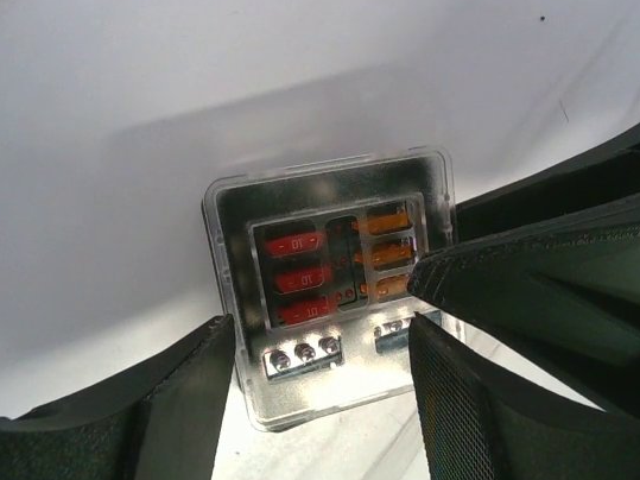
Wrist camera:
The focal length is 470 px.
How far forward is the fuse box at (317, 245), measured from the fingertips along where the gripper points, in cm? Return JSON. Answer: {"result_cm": 2.8}
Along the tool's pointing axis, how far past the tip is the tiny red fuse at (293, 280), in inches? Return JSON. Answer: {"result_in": 0.7}
